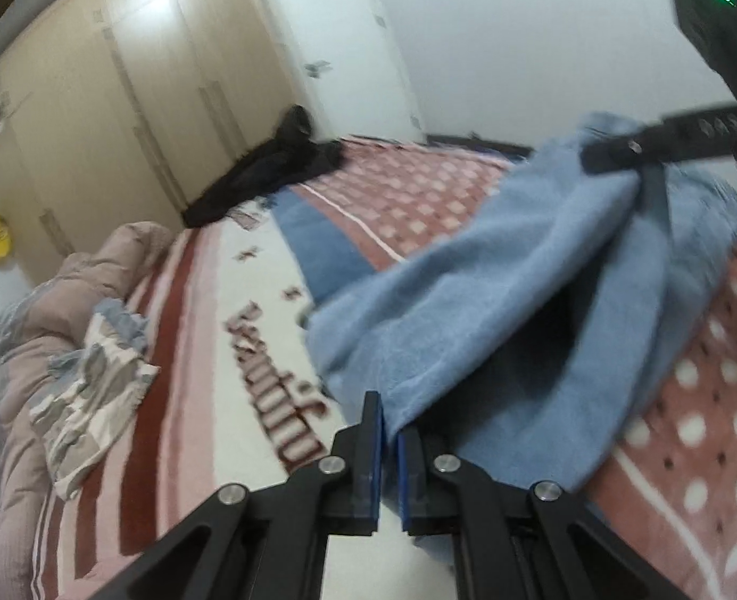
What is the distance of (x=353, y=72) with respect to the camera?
217.1 cm

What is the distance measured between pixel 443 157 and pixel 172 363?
59.1cm

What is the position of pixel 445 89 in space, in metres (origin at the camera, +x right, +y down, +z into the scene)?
(0.553, -1.604, 2.059)

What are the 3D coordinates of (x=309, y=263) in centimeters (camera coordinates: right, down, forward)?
(-8.0, -5.0, 43.7)

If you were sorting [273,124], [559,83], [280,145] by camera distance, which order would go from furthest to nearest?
[273,124] → [559,83] → [280,145]

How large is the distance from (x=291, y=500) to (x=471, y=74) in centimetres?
238.2

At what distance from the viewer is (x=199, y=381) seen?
332 mm

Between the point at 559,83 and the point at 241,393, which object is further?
the point at 559,83

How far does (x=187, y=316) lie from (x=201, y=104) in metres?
1.620

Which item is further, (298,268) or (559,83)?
(559,83)

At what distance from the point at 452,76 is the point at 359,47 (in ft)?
2.693

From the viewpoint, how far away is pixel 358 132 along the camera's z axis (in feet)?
8.107

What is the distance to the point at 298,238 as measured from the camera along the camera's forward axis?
0.519m

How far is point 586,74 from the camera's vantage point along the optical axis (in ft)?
3.350

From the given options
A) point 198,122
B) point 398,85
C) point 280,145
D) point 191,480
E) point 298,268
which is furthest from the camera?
point 398,85

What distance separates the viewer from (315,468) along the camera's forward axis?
0.239 feet

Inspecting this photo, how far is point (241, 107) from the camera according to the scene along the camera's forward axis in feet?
5.065

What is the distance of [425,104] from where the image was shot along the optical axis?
2.388m

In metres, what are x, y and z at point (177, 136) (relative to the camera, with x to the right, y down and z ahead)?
(-1.092, -0.936, 1.454)

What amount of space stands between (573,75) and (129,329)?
1949mm

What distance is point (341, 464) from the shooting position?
0.074 meters

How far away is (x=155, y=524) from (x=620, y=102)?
191.0 cm

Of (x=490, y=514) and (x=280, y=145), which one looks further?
(x=280, y=145)
